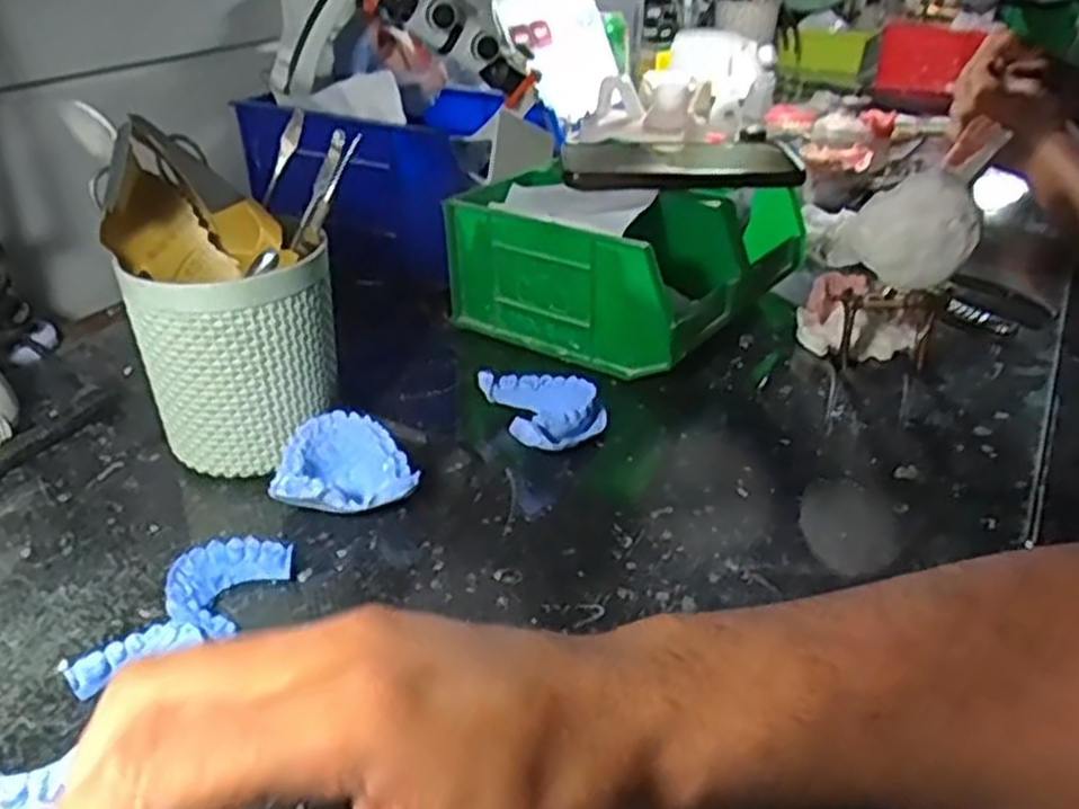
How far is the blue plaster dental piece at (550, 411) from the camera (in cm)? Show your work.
Edges: (485, 398), (605, 407)
Physical span ~ 6.5 cm
Span in pixels = sqrt((605 - 485)**2 + (407 - 398)**2) = 120 px
Focal length ~ 890 px
Depth = focal length * physical span / span in pixels = 890 * 6.5 / 120 = 48.2 cm
